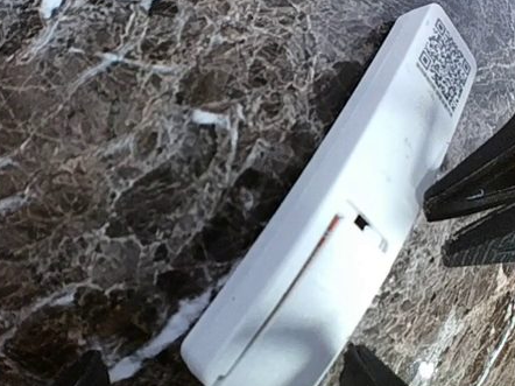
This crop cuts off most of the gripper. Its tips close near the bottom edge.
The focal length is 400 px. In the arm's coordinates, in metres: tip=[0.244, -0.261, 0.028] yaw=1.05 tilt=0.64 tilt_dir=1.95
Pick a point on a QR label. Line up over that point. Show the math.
QR label: at (443, 63)
Where the gripper would land: (227, 369)
Error right in the image ≈ 0.083 m
Error up in the image ≈ 0.088 m
Image right, in the arm's axes = (cos(yaw), sin(yaw)) = (cos(1.05), sin(1.05)) = (0.498, 0.867)
Image up, in the arm's axes = (-sin(yaw), cos(yaw)) = (-0.867, 0.498)
Move = error right × image right + error up × image up = 0.083 × (0.498, 0.867) + 0.088 × (-0.867, 0.498) = (-0.035, 0.116) m
Target = tip + move = (0.244, -0.261) + (-0.035, 0.116) = (0.209, -0.145) m
Length of the move = √((-0.035)² + 0.116²) = 0.121 m
Lined up to begin with (within 0.02 m)? 0.121 ≥ 0.02, so no
